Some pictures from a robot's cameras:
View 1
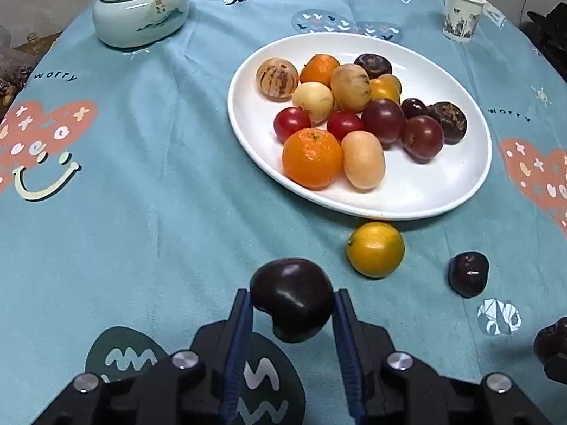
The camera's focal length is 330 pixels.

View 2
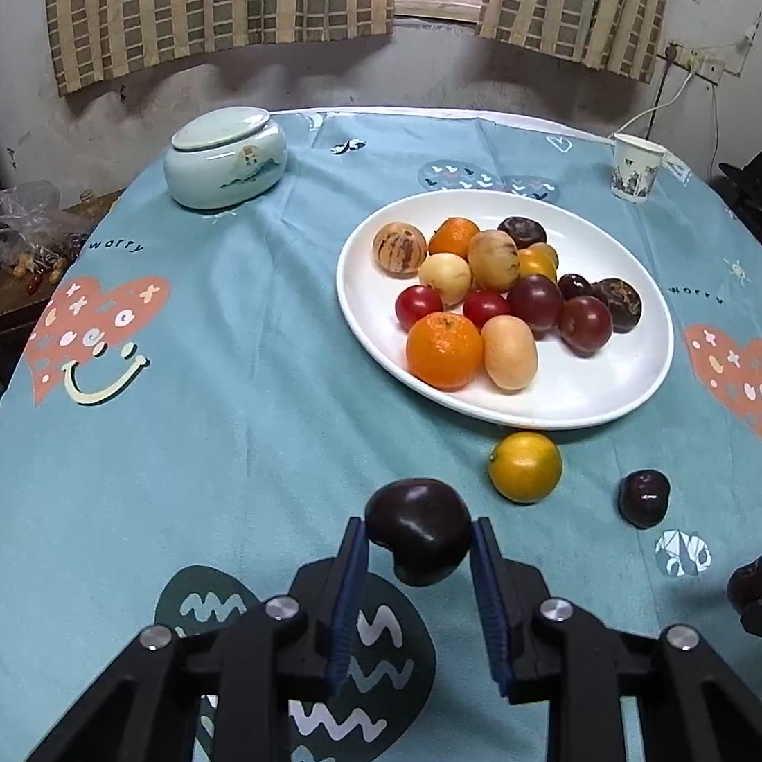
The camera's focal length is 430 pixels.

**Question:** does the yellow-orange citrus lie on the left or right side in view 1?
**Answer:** right

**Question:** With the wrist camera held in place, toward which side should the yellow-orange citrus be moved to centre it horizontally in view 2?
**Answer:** left

